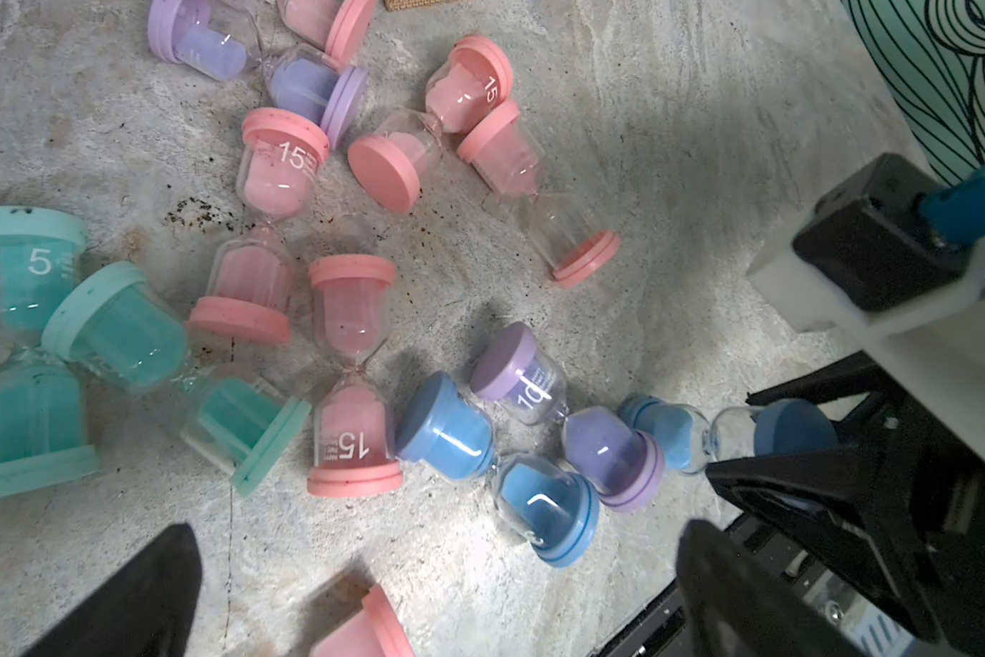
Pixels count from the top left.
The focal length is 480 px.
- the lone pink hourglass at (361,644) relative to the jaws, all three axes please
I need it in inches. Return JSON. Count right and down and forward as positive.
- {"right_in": -1.3, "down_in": 5.5, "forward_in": 2.1}
